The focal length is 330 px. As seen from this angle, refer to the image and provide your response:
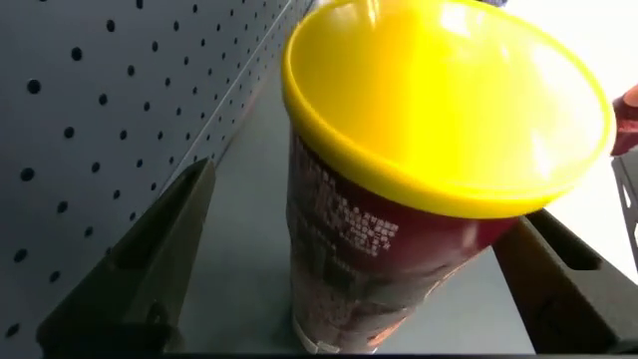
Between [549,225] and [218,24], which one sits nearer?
[549,225]

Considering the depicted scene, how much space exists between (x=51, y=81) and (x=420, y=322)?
25.6cm

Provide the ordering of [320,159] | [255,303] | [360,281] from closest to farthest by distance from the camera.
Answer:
[320,159]
[360,281]
[255,303]

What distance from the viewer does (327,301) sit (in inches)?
4.35

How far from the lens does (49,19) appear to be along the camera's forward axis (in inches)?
5.27

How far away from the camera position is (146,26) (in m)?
0.189

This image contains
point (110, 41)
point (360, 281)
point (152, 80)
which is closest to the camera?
point (360, 281)

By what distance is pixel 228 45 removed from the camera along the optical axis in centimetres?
29.5

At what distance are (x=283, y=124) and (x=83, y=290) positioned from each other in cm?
30.0

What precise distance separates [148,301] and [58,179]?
11.8 centimetres

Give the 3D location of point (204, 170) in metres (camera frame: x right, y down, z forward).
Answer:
(-0.039, -0.006, 0.114)

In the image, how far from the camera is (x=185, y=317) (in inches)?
9.20

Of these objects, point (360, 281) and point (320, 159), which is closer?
point (320, 159)

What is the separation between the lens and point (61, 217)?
160 millimetres

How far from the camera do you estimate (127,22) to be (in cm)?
17.5

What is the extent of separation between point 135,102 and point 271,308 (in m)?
0.165

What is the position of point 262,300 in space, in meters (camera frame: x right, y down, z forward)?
(-0.040, 0.084, 0.242)

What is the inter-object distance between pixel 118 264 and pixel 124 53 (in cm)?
14.7

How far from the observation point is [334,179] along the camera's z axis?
0.211ft

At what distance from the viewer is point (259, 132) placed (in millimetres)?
348

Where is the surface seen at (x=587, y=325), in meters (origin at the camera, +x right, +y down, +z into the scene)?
(0.059, 0.030, 0.070)

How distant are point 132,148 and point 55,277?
80mm

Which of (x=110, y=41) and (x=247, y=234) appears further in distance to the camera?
(x=247, y=234)
